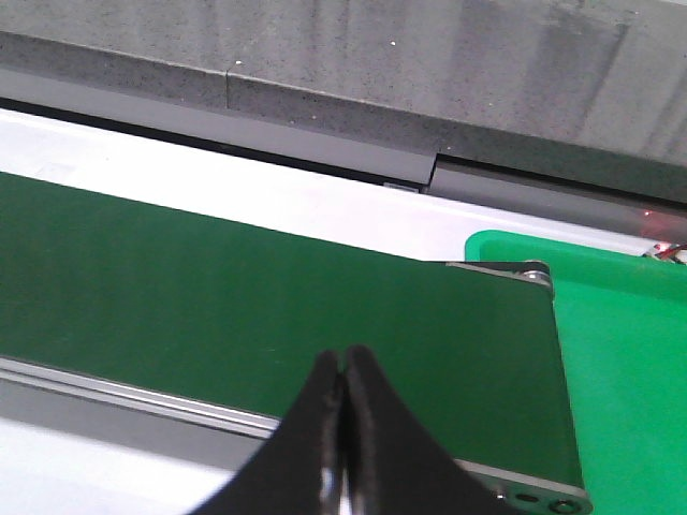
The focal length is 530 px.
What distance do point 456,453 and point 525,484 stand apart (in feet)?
0.119

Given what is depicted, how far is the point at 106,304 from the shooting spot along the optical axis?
1.060ft

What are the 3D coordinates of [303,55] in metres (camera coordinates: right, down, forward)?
(-0.039, -0.204, 0.570)

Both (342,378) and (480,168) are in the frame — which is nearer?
(342,378)

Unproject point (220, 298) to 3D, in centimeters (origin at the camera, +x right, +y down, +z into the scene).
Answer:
(-7.6, 3.4, 33.8)

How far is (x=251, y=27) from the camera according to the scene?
605 millimetres

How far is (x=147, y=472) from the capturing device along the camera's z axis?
31.7 centimetres

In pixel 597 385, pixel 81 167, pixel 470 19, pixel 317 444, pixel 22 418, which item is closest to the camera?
pixel 317 444

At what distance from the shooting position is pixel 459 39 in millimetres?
668

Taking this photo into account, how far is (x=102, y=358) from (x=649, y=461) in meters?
0.358

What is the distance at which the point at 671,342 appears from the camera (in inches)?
17.66

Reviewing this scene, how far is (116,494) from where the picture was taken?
0.305 metres

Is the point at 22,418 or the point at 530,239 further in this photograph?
the point at 530,239

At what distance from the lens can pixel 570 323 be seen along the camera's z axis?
45.0 centimetres

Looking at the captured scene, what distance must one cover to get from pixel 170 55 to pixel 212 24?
0.311ft

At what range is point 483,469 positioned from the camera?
27.3 centimetres

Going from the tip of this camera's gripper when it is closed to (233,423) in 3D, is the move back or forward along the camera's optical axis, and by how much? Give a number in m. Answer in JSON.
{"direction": "forward", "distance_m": 0.167}

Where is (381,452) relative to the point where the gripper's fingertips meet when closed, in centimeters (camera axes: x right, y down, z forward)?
(0.3, -0.3, -4.3)

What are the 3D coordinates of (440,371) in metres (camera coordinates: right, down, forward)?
(0.060, 0.076, 0.316)

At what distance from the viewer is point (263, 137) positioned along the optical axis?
566mm

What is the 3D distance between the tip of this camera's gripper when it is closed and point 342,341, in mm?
210

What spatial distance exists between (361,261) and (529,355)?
12.7cm

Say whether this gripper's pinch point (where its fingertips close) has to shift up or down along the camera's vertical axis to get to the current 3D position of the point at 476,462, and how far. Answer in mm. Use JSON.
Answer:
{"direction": "down", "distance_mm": 81}

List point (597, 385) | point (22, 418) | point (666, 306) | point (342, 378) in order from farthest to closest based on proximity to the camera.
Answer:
point (666, 306), point (597, 385), point (22, 418), point (342, 378)

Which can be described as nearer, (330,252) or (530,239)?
(330,252)

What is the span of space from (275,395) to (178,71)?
14.15 inches

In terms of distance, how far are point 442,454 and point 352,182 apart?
1.655 ft
